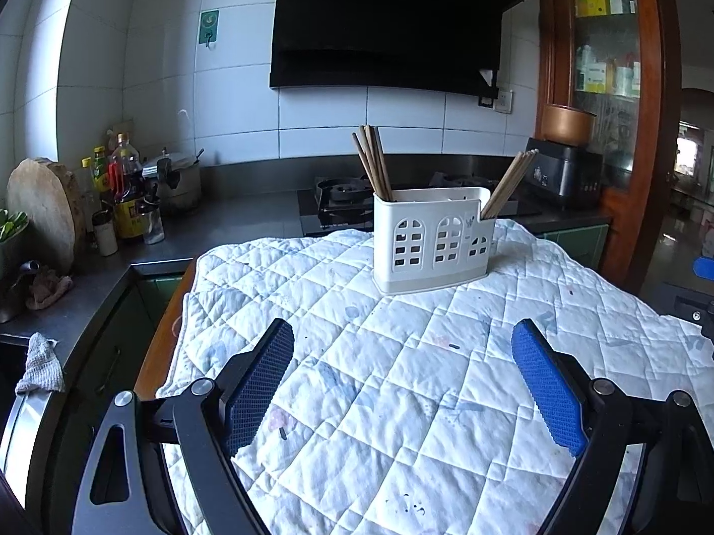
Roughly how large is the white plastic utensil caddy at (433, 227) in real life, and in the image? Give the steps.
True span: about 15.8 cm
Edges: (432, 188), (435, 288)
Span in the image = sqrt((435 - 432)^2 + (288 - 188)^2) = 100 px
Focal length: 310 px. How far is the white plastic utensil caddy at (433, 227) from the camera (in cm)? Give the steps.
Distance from the camera = focal length * true span / span in the image = 310 * 15.8 / 100 = 49.0 cm
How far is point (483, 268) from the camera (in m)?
0.53
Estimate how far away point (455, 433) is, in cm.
24.4
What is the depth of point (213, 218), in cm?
79.6
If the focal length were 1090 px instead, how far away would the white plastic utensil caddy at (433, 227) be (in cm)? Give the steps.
Distance from the camera = focal length * true span / span in the image = 1090 * 15.8 / 100 = 172.2 cm
